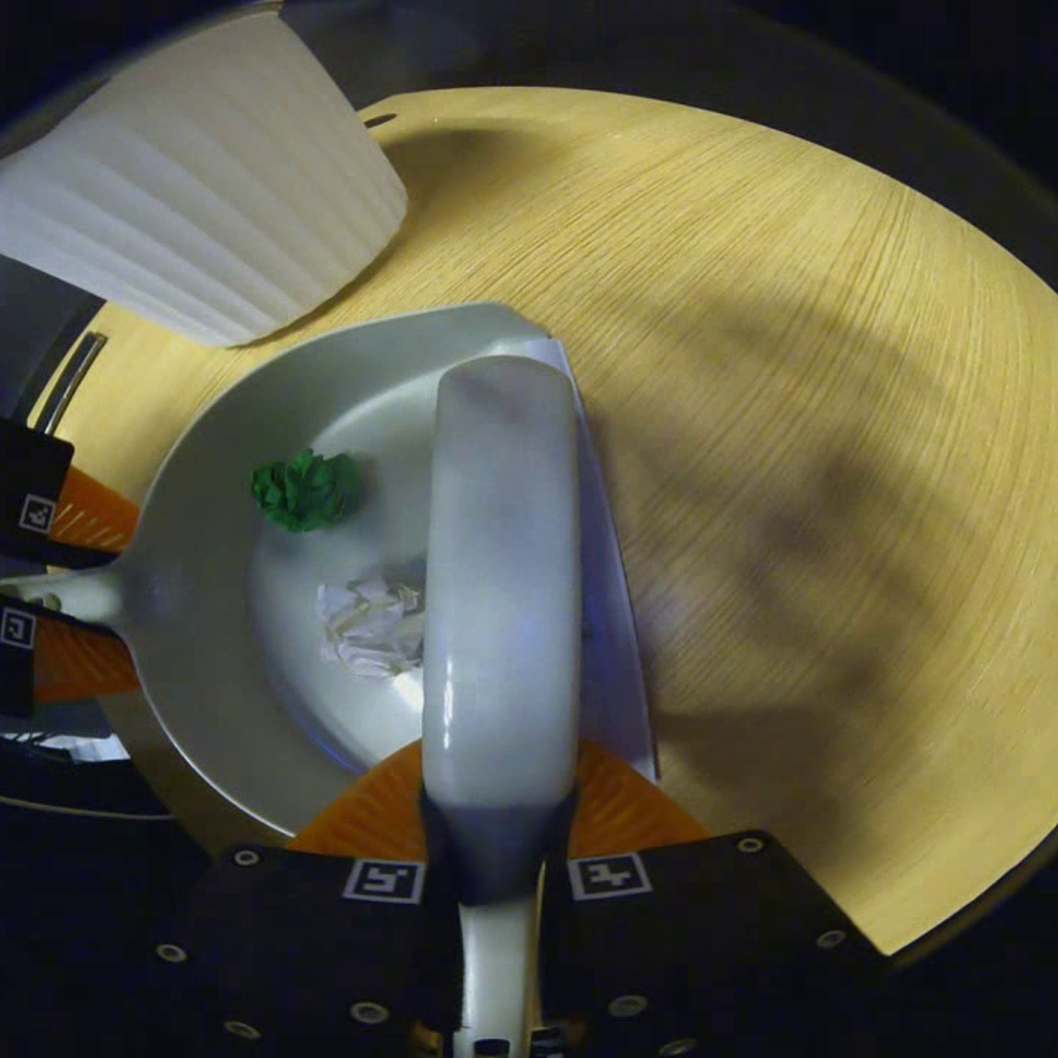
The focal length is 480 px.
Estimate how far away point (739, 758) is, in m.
0.149
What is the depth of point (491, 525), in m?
0.105
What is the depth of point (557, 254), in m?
0.203
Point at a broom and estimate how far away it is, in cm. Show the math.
Location: (500, 575)
Opposite edges: (424, 705), (580, 708)
Apparent size = √((580 − 424)² + (708 − 705)²) = 156 px
Physical size ≈ 3.4 cm
Depth = focal length × physical size / apparent size = 480 × 3.4 / 156 = 10.5 cm
